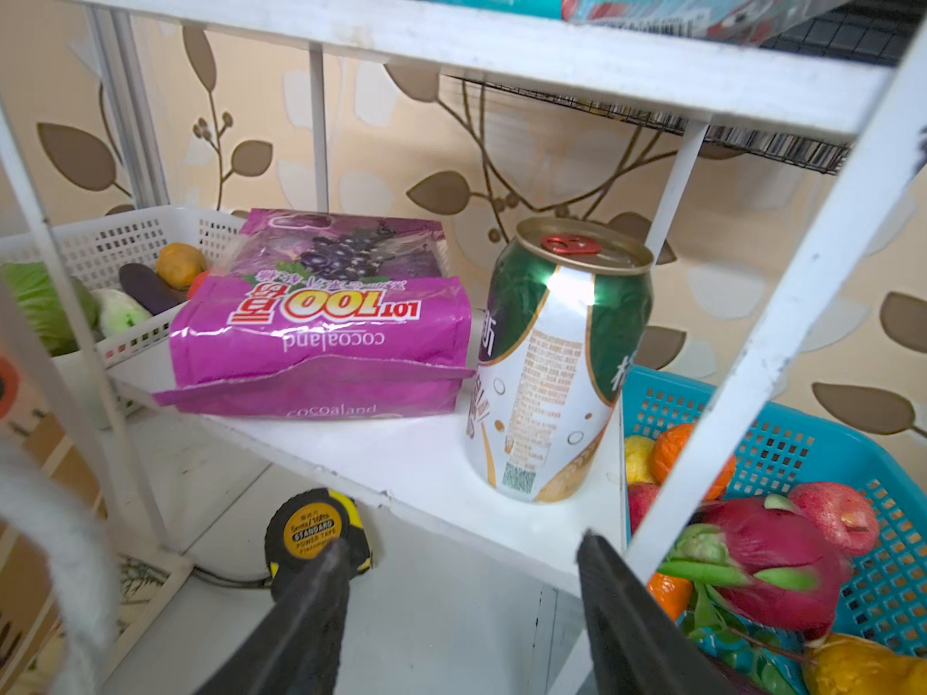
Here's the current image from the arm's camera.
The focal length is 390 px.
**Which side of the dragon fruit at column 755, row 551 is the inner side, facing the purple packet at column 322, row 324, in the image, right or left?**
Left

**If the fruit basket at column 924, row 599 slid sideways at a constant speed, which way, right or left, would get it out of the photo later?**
Left

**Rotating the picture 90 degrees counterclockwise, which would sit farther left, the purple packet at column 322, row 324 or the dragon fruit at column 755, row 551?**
The purple packet

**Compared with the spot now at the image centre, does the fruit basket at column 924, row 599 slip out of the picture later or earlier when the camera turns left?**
Earlier

